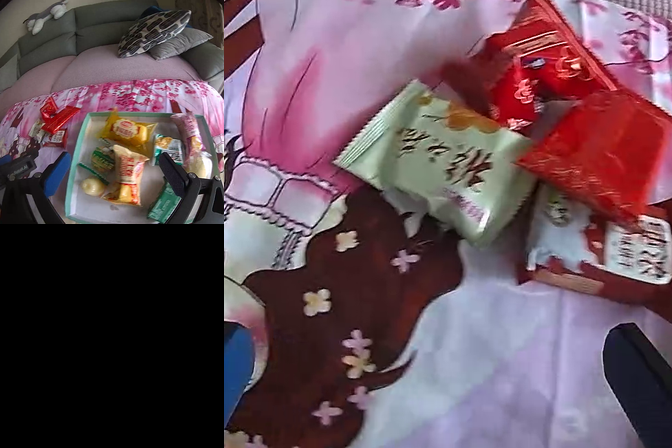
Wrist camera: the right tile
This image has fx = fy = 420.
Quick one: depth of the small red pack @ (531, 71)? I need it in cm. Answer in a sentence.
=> The distance from the camera to the small red pack @ (531, 71) is 19.0 centimeters.
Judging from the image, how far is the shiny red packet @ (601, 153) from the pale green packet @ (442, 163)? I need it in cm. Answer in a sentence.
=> The vector from the shiny red packet @ (601, 153) to the pale green packet @ (442, 163) has a length of 7.1 centimeters.
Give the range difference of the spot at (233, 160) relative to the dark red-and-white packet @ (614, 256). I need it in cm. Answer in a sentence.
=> How much farther the spot at (233, 160) is than the dark red-and-white packet @ (614, 256) from the camera: 3.8 centimeters.
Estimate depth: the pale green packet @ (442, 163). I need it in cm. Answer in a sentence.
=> The pale green packet @ (442, 163) appears at a camera distance of 18.5 centimeters.
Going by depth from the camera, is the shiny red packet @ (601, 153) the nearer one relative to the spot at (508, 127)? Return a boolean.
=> true
